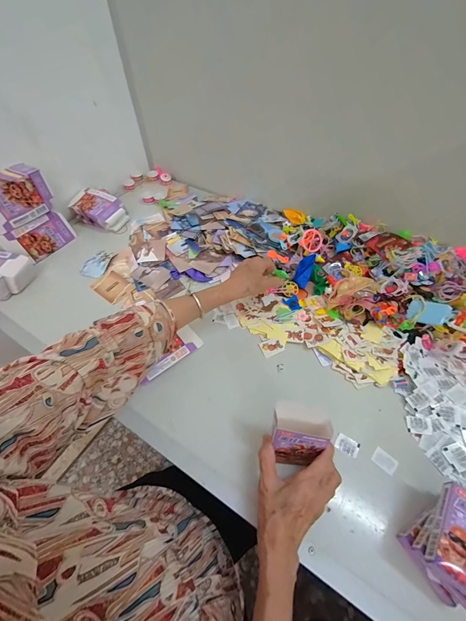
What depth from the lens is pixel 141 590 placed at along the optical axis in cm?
23.4

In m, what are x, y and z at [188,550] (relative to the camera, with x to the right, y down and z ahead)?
(-0.059, 0.313, 0.350)

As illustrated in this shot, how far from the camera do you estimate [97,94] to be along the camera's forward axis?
1.852 feet

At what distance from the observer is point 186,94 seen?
0.451 metres

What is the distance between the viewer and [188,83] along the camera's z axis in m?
0.433

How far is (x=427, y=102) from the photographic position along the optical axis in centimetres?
57.8

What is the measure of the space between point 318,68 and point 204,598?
2.771ft

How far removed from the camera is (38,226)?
624 millimetres

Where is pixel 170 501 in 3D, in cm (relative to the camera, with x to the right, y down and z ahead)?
(-9.6, 29.3, 41.1)

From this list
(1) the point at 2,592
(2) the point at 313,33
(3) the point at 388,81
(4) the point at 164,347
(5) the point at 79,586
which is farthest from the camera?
(3) the point at 388,81

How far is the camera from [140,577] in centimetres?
24.0

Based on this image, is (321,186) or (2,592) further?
(321,186)

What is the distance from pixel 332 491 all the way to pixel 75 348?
35.7 centimetres

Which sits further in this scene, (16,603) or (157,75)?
(157,75)

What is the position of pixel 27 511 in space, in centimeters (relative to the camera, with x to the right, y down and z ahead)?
(-14.8, 14.5, 19.4)

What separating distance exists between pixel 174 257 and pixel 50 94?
0.379 m

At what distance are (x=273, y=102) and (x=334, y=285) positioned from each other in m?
0.384

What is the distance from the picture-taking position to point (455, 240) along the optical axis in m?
0.660

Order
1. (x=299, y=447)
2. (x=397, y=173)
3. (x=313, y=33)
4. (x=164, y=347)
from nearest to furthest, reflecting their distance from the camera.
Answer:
(x=299, y=447) → (x=164, y=347) → (x=313, y=33) → (x=397, y=173)

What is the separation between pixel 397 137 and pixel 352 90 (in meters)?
0.162

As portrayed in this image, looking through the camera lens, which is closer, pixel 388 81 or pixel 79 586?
pixel 79 586

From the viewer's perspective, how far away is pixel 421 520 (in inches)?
13.09

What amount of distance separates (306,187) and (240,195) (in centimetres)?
17.6
